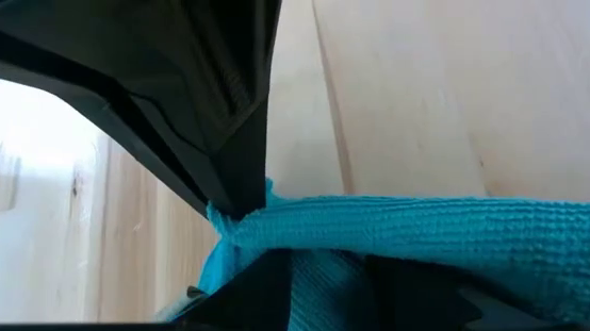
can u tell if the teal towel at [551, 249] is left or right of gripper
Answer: right
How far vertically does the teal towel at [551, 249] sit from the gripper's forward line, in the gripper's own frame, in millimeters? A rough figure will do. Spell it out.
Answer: seventeen millimetres up
